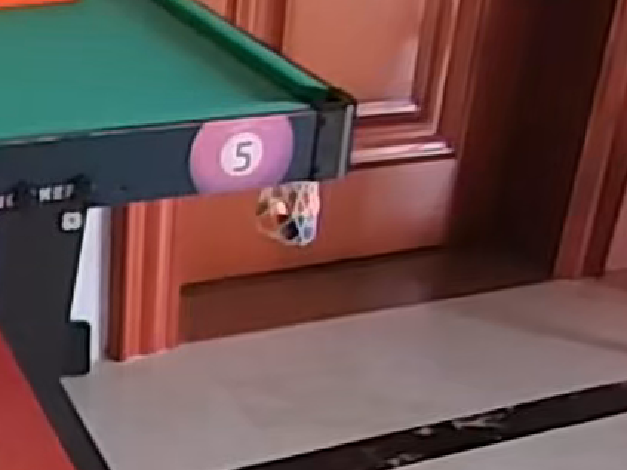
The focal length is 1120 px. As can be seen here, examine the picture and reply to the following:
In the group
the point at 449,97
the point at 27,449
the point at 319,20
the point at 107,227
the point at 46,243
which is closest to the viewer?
the point at 27,449

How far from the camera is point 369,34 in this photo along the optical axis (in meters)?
2.068

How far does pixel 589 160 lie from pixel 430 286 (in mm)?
418

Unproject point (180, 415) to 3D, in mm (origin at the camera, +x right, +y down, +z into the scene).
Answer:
(-214, 291, 1778)

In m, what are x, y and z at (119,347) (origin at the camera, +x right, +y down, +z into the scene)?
(-0.324, 0.188, 1.841)

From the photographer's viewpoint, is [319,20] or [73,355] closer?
[73,355]

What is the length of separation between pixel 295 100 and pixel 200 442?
852mm

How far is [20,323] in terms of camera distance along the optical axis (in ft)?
3.141

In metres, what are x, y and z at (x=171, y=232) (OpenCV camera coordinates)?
(-0.229, -0.005, 1.787)

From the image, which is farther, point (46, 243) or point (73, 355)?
point (73, 355)

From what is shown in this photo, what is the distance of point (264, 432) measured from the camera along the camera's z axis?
1.727 meters

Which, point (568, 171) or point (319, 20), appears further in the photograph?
point (568, 171)

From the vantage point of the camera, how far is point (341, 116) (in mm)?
1029

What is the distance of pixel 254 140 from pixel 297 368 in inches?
33.24

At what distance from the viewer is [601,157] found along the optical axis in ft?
7.282

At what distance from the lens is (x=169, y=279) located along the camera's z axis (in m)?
1.833

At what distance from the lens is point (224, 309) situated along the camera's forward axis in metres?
2.454

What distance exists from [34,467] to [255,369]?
1.093 metres

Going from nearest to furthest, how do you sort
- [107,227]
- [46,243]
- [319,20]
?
1. [46,243]
2. [107,227]
3. [319,20]

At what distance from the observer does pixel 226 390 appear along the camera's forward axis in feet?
5.818

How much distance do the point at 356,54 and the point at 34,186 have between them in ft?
4.018

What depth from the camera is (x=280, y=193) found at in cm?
108.6

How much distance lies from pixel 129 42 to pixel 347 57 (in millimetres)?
919
